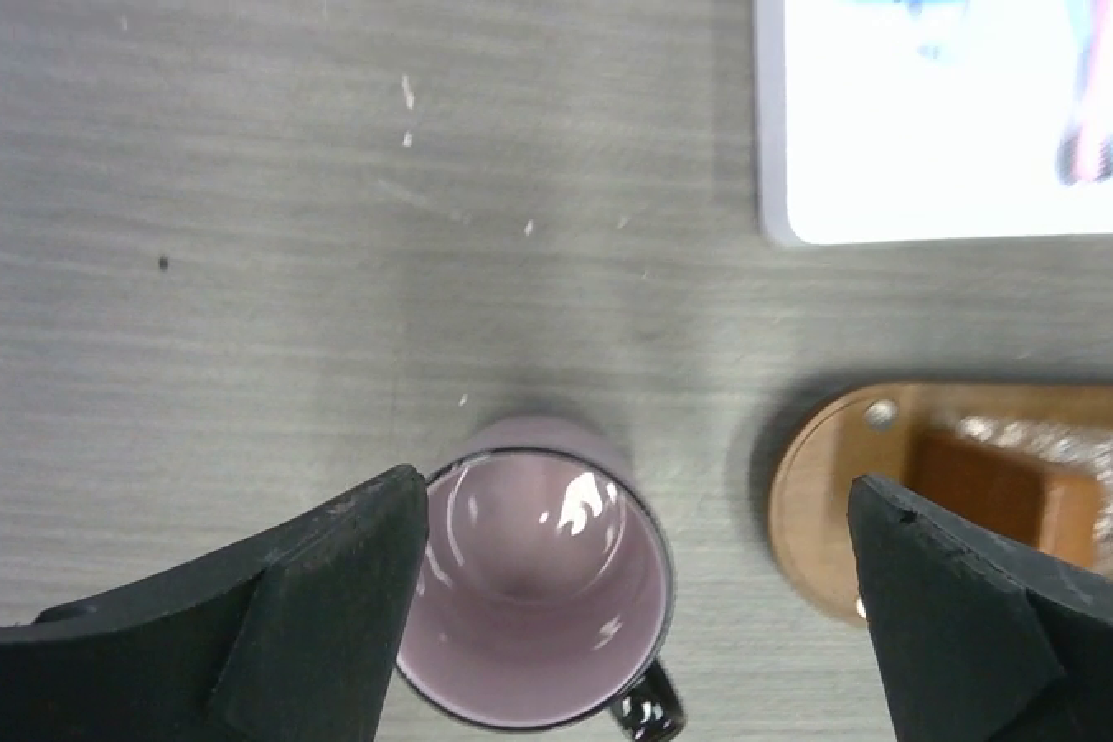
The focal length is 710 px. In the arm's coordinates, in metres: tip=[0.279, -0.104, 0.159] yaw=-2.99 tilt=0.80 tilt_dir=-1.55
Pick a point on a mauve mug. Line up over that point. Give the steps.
Mauve mug: pixel (538, 619)
Going straight down, the gripper lands at: (594, 417)
Gap right in the picture ≈ -0.023 m
Gap up in the picture ≈ -0.074 m
Picture right, in the arm's axes = (cos(yaw), sin(yaw)) = (cos(-2.99), sin(-2.99)) = (-0.989, -0.151)
Picture up, in the arm's axes = (-sin(yaw), cos(yaw)) = (0.151, -0.989)
Move = gap right × picture right + gap up × picture up = -0.023 × (-0.989, -0.151) + (-0.074) × (0.151, -0.989) = (0.012, 0.077) m
Goal = tip + move = (0.279, -0.104) + (0.012, 0.077) = (0.291, -0.027) m
Distance to move = √(0.012² + 0.077²) = 0.078 m
Lined up before moving (within 0.02 m)? 0.078 ≥ 0.02, so no
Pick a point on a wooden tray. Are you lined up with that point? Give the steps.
Wooden tray: pixel (845, 446)
Going straight down, the gripper lands at: (594, 417)
Gap right in the picture ≈ 0.096 m
Gap up in the picture ≈ -0.010 m
Picture right, in the arm's axes = (cos(yaw), sin(yaw)) = (cos(-2.99), sin(-2.99)) = (-0.989, -0.151)
Picture up, in the arm's axes = (-sin(yaw), cos(yaw)) = (0.151, -0.989)
Move = gap right × picture right + gap up × picture up = 0.096 × (-0.989, -0.151) + (-0.010) × (0.151, -0.989) = (-0.096, -0.005) m
Goal = tip + move = (0.279, -0.104) + (-0.096, -0.005) = (0.183, -0.109) m
Distance to move = √((-0.096)² + (-0.005)²) = 0.096 m
Lined up (within 0.02 m)? 0.096 ≥ 0.02, so no
